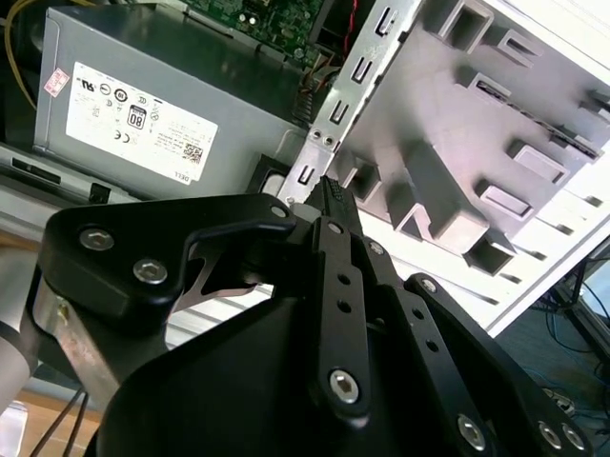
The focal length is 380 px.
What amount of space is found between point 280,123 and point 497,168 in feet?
0.863

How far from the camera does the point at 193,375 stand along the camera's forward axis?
0.207 feet

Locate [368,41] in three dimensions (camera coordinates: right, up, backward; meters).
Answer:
(0.029, 0.082, -0.167)

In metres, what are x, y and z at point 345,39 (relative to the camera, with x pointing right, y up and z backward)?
(0.020, 0.088, -0.177)

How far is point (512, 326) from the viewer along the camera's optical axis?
1592 millimetres

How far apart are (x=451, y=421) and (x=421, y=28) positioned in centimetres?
32.2

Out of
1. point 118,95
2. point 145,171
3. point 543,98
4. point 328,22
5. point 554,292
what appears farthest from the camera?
point 554,292

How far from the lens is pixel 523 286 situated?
0.457 meters

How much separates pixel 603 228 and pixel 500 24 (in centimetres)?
26.0

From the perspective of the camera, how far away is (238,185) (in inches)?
8.73

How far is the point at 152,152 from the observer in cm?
21.4

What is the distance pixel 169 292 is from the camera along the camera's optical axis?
0.243 ft

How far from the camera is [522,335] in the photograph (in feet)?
5.317

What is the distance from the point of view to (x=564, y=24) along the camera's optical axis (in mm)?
307

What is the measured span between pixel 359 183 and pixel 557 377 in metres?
1.978

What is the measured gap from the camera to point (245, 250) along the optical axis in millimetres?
109

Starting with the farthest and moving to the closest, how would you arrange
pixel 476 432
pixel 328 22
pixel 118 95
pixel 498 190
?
1. pixel 498 190
2. pixel 118 95
3. pixel 328 22
4. pixel 476 432

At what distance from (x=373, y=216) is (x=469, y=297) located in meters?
0.173

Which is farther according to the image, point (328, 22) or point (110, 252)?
point (328, 22)

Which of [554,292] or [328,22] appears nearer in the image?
[328,22]

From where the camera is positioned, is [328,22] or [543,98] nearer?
[328,22]

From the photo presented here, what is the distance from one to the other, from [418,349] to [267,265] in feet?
0.170

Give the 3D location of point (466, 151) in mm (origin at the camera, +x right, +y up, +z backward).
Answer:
(157, 71, -363)
